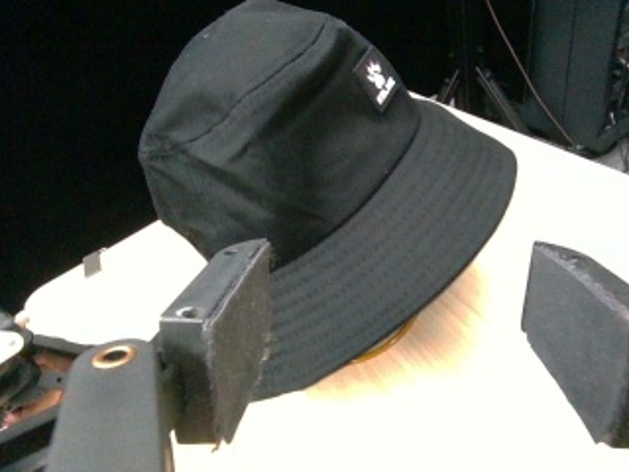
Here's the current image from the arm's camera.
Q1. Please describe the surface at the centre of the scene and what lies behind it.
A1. The surface is a pale, wood-toned tabletop with a dark background behind it.

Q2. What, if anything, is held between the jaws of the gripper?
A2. Nothing appears to be held.

Q3. Can you tell how far pixel (x=103, y=242) is from the camera, in meters? Roughly is fine.
A3. Estimated at 1.26 metres.

Q4. Which is at a greater distance from the camera, pixel (x=77, y=142) or the brim at (x=401, y=246)?
A4. That's pixel (x=77, y=142).

Q5. How far off is pixel (x=287, y=120) from whoever took this picture, in meters? Roughly is fine.
A5. It's roughly 0.22 metres from the lens.

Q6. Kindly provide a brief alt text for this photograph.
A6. Black bucket hat on a pale table near open gripper jaws

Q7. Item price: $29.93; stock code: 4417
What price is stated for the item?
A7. The stated price of the item is $29.93.

